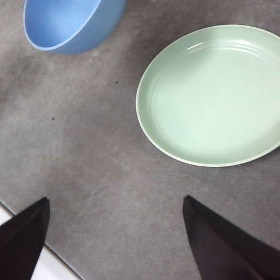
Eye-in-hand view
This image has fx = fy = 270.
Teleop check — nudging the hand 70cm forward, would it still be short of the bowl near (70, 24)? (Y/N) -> N.
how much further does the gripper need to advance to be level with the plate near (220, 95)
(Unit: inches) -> Close to 9.5in.
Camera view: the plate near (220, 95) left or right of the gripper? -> The plate near (220, 95)? right.
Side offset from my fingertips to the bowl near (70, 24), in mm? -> 62mm left to line up with the bowl near (70, 24).
